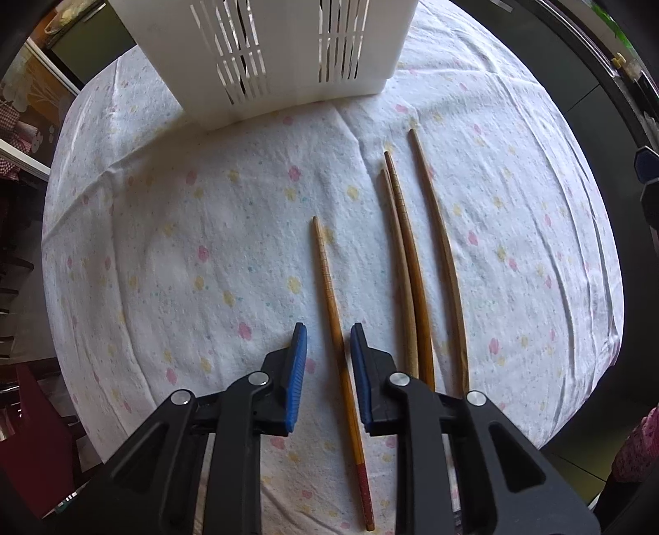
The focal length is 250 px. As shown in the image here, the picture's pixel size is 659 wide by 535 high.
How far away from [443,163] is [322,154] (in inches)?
3.04

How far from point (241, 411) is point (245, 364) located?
66 millimetres

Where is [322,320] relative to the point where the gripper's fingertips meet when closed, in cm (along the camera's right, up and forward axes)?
(-0.2, 0.8, -0.2)

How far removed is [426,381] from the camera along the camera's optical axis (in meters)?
0.125

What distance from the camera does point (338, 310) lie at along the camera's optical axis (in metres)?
0.130

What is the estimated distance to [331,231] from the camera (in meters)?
0.133

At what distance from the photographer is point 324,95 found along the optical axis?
136 mm

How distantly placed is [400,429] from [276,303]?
8.7 centimetres

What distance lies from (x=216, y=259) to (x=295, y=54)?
0.120 meters

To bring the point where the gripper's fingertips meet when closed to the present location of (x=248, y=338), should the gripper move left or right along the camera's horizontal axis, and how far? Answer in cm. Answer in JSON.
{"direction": "left", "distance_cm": 4.2}

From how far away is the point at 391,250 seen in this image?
0.133 m

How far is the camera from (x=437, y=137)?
14.2cm

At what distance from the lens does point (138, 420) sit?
0.117 meters

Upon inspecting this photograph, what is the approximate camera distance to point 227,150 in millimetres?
136

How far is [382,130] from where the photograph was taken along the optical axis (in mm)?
139

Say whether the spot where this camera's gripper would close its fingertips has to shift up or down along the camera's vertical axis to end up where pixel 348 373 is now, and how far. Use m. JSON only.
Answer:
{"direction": "down", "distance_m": 0.020}

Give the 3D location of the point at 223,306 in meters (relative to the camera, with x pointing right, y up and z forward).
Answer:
(-0.056, -0.020, 0.128)

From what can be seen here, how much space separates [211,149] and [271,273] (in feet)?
0.296

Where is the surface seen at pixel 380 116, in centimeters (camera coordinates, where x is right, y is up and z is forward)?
(3.5, 10.0, 14.1)

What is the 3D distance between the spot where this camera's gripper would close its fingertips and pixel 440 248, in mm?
80

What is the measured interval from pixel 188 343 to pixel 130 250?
7.4cm

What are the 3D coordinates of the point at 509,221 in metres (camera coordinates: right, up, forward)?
(0.124, 0.033, 0.138)
